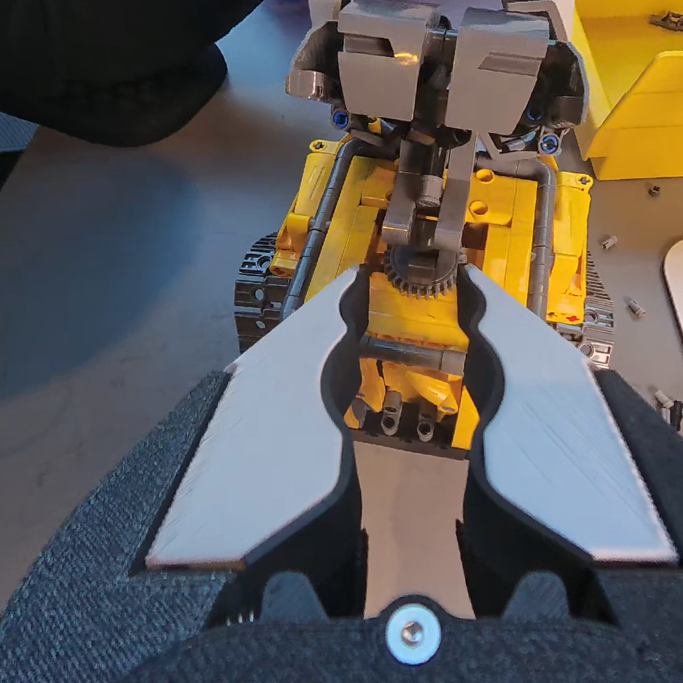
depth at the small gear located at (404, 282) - 155 millimeters
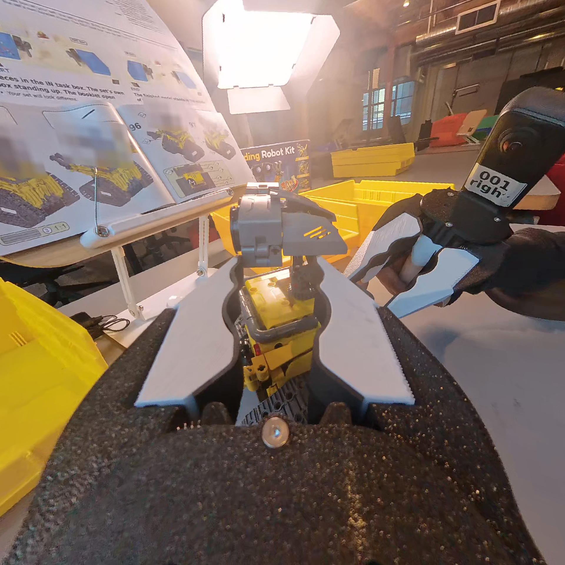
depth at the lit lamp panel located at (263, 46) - 546 millimeters
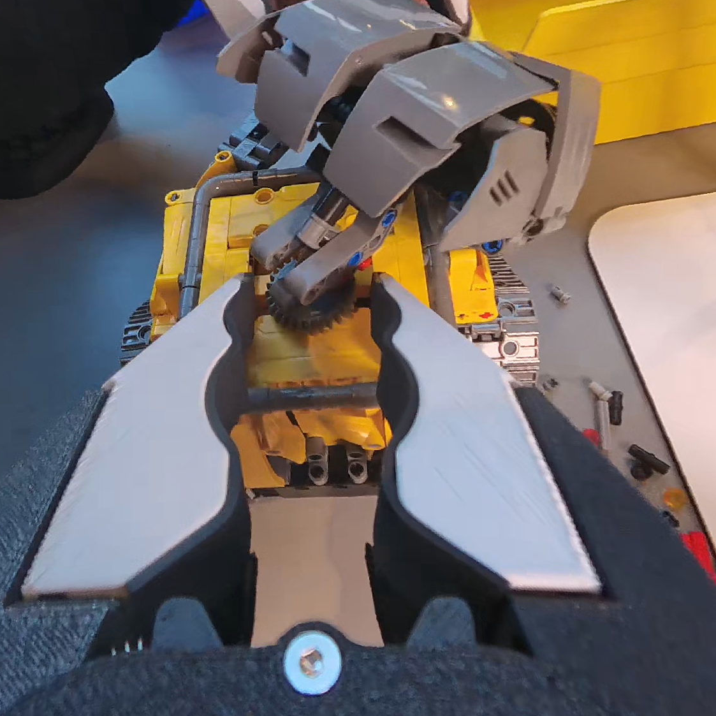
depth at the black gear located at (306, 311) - 145 millimeters
